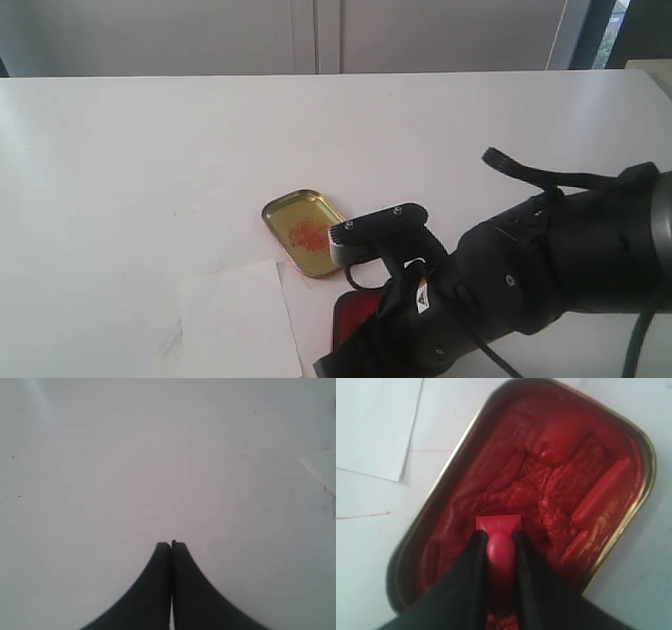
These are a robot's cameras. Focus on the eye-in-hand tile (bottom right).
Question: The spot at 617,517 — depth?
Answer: Along the camera's viewing axis, the spot at 617,517 is 137 mm out.

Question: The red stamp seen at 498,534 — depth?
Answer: Along the camera's viewing axis, the red stamp seen at 498,534 is 104 mm out.

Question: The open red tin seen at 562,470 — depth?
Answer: Along the camera's viewing axis, the open red tin seen at 562,470 is 135 mm out.

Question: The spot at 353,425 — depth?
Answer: Along the camera's viewing axis, the spot at 353,425 is 163 mm out.

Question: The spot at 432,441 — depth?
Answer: Along the camera's viewing axis, the spot at 432,441 is 158 mm out.

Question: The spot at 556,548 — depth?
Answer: Along the camera's viewing axis, the spot at 556,548 is 134 mm out.

